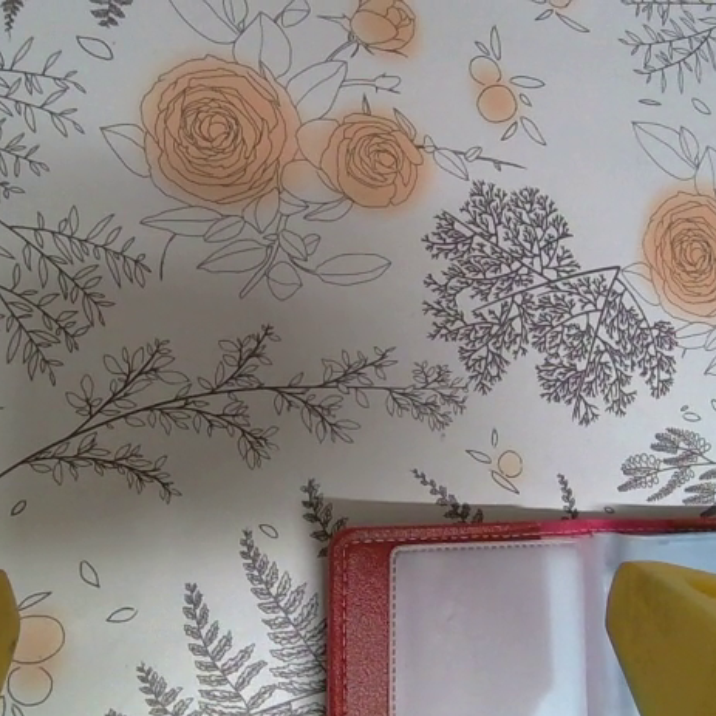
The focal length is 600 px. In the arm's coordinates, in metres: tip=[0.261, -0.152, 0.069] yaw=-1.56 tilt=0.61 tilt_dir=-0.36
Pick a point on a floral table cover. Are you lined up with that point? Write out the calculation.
Floral table cover: pixel (190, 518)
Where the gripper would land, going straight down: (256, 536)
Error right in the image ≈ -0.016 m
Error up in the image ≈ 0.004 m
Image right, in the arm's axes = (cos(yaw), sin(yaw)) = (cos(-1.56), sin(-1.56)) = (0.011, -1.000)
Image up, in the arm's axes = (-sin(yaw), cos(yaw)) = (1.000, 0.011)
Move = error right × image right + error up × image up = -0.016 × (0.011, -1.000) + 0.004 × (1.000, 0.011) = (0.004, 0.016) m
Goal = tip + move = (0.261, -0.152) + (0.004, 0.016) = (0.265, -0.136) m
Distance to move = √(0.004² + 0.016²) = 0.016 m
Lined up (within 0.02 m)? 0.016 < 0.02, so yes
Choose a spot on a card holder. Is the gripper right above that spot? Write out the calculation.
Card holder: pixel (362, 637)
Where the gripper would land, going straight down: (256, 536)
Error right in the image ≈ 0.026 m
Error up in the image ≈ -0.026 m
Image right, in the arm's axes = (cos(yaw), sin(yaw)) = (cos(-1.56), sin(-1.56)) = (0.011, -1.000)
Image up, in the arm's axes = (-sin(yaw), cos(yaw)) = (1.000, 0.011)
Move = error right × image right + error up × image up = 0.026 × (0.011, -1.000) + (-0.026) × (1.000, 0.011) = (-0.026, -0.026) m
Goal = tip + move = (0.261, -0.152) + (-0.026, -0.026) = (0.235, -0.178) m
Distance to move = √((-0.026)² + (-0.026)²) = 0.037 m
Lined up (within 0.02 m)? 0.037 ≥ 0.02, so no
